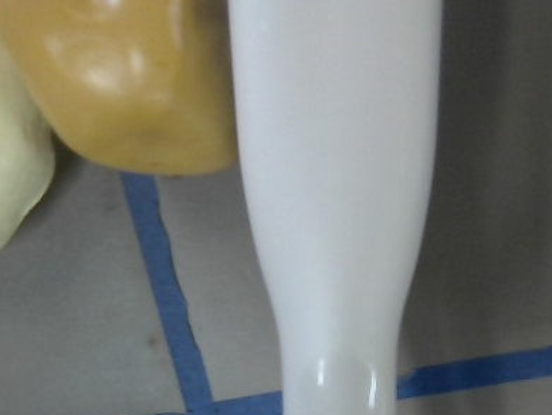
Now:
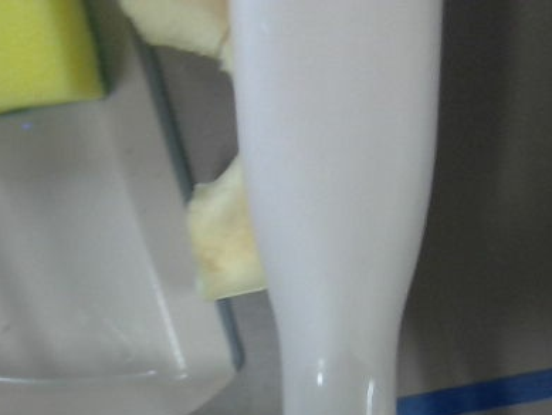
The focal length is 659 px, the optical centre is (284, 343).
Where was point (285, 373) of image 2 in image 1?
moved
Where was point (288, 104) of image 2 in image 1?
moved
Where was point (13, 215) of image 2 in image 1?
out of view
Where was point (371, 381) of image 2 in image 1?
moved
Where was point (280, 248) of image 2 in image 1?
moved
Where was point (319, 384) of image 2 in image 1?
moved
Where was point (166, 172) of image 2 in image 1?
out of view
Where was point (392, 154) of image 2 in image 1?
moved
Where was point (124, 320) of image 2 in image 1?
out of view
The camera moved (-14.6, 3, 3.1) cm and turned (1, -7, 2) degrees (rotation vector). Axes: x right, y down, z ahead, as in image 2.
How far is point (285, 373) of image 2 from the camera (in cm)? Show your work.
Match in image 1: it moved, so can't triangulate
Estimated depth ≈ 13.2 cm
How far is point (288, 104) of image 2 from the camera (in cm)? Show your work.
Match in image 1: it moved, so can't triangulate
Estimated depth ≈ 11.8 cm
